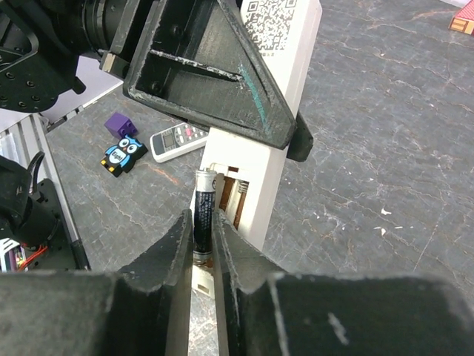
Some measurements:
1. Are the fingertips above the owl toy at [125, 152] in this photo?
No.
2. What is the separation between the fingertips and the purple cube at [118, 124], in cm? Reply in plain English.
From the fingertips, the distance to the purple cube at [118, 124] comes to 43.3 centimeters.
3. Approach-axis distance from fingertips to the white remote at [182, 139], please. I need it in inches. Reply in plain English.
Depth-wise, along the approach, the white remote at [182, 139] lies in front of the fingers by 11.2 inches.
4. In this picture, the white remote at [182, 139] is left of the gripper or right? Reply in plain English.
Relative to my fingers, the white remote at [182, 139] is on my left.
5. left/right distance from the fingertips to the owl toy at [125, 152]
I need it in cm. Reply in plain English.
The sideways correction needed to align the end effector with the owl toy at [125, 152] is 12.9 centimeters left.
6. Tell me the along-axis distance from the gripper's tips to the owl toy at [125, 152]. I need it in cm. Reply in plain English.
The along-axis distance from the fingertips to the owl toy at [125, 152] works out to 28.0 centimeters.
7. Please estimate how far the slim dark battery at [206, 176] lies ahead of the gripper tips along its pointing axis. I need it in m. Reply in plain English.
Moving straight along its axis, the tool tip reaches the level of the slim dark battery at [206, 176] after 0.007 meters.
